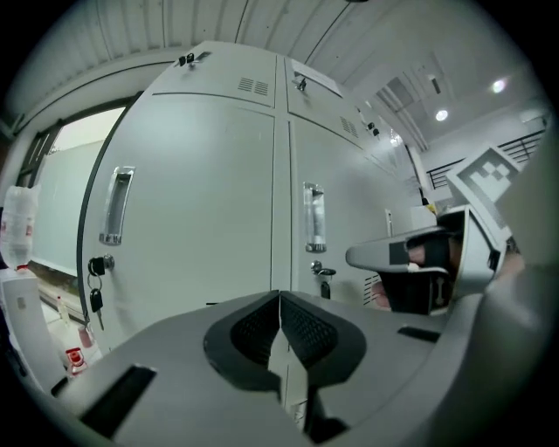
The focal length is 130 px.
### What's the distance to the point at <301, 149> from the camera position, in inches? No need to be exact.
~9in

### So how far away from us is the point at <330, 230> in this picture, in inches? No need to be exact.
~9in

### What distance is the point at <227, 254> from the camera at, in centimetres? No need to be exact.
~16cm

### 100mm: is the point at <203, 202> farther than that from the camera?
yes

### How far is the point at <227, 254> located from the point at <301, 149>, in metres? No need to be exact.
~0.22m

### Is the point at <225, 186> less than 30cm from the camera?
yes

